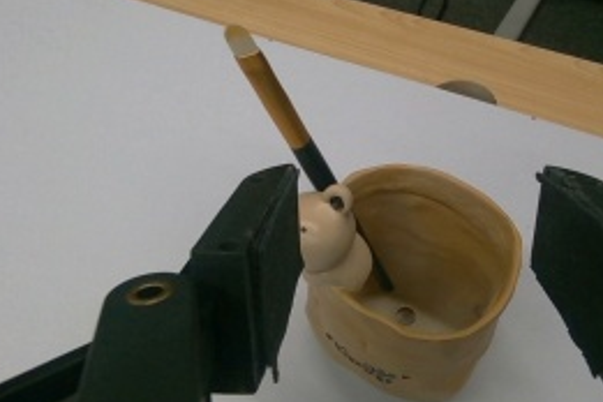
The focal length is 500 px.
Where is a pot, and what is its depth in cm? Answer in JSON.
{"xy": [426, 299], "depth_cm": 24.0}
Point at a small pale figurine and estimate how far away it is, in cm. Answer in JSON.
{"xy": [333, 234], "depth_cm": 15.9}
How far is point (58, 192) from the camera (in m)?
0.299
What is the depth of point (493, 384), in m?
0.226
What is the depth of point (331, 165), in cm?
30.7
